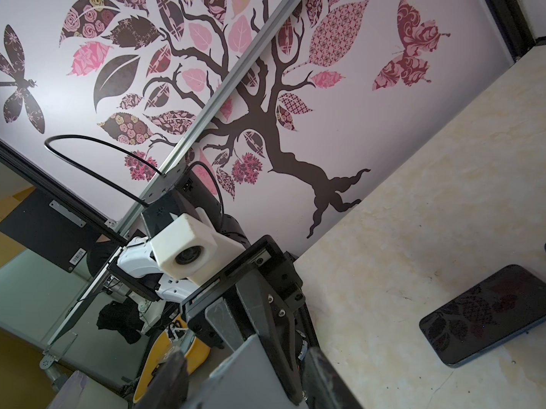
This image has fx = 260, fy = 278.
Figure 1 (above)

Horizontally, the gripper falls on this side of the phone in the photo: left
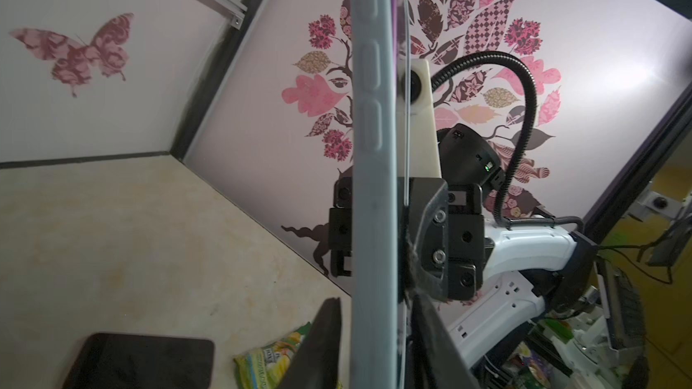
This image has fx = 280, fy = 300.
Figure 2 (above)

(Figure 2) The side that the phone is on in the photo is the left.
